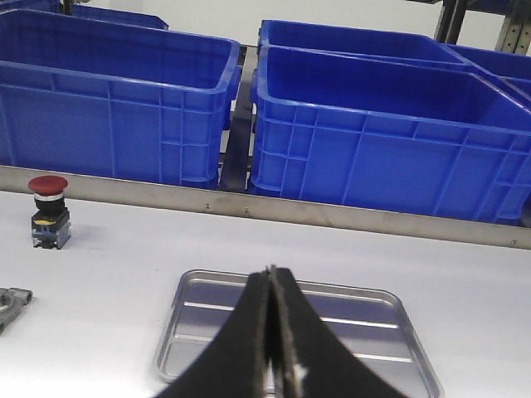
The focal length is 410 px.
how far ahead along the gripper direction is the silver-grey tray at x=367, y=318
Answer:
approximately 0.253 m
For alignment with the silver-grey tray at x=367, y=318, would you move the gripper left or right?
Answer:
right
